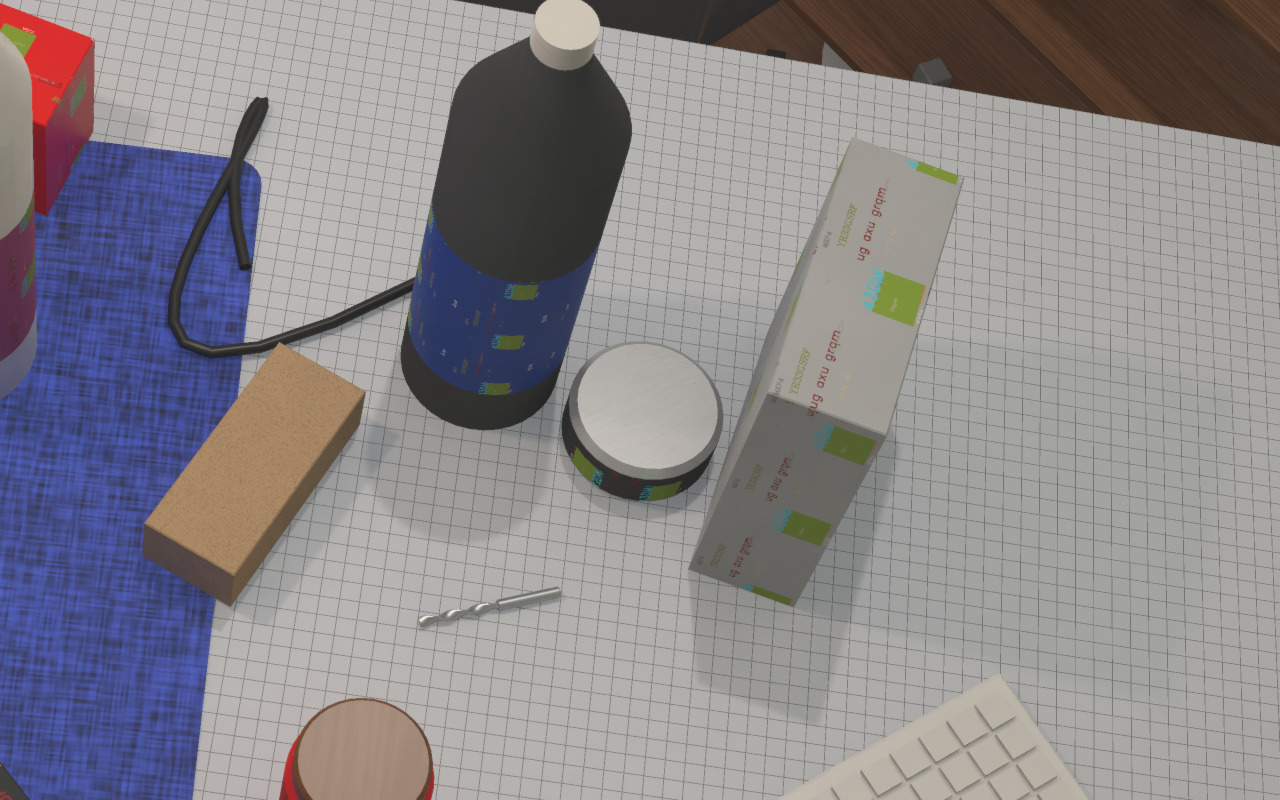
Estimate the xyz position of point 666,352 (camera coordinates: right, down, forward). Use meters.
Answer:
(0.014, -0.026, 1.500)

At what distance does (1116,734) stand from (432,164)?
50.0 cm

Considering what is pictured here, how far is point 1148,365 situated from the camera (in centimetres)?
159.6

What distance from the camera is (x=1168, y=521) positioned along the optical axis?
154.7 centimetres

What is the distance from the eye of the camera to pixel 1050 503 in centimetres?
153.9

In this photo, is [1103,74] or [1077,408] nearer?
[1077,408]

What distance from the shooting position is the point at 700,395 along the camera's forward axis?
58.69 inches

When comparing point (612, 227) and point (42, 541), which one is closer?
point (42, 541)

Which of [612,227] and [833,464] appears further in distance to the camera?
[612,227]

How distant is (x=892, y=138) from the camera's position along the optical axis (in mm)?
1642

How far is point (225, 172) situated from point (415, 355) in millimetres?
166

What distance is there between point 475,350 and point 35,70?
0.278 metres

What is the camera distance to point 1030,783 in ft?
4.705

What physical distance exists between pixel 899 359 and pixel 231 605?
36.9cm

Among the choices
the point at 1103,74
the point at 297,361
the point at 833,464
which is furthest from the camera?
the point at 1103,74

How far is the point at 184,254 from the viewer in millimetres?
1506

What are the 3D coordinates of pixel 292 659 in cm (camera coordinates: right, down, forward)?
(-17.9, 13.3, 141.1)

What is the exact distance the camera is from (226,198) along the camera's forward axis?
5.041 feet

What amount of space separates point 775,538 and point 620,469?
97mm

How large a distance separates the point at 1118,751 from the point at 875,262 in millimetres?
314

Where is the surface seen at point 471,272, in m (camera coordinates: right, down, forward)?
(-0.084, -0.063, 1.366)

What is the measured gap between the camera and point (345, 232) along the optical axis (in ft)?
5.058

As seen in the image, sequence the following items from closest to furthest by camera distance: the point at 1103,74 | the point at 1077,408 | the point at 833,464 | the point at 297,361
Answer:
the point at 833,464
the point at 297,361
the point at 1077,408
the point at 1103,74
